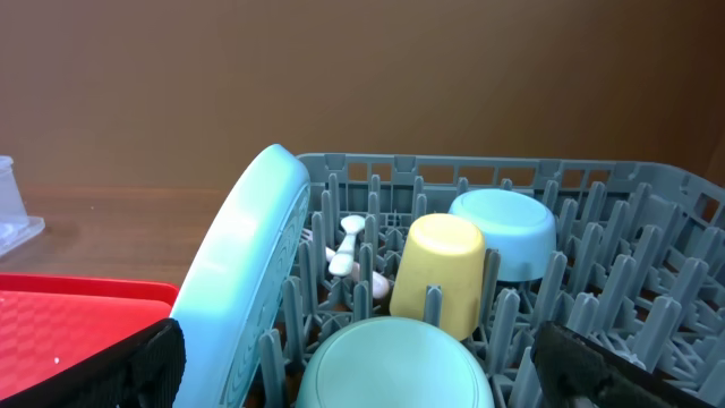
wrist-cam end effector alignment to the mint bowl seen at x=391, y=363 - 0.017 m right, then 0.084 m down
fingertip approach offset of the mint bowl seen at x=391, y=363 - 0.067 m
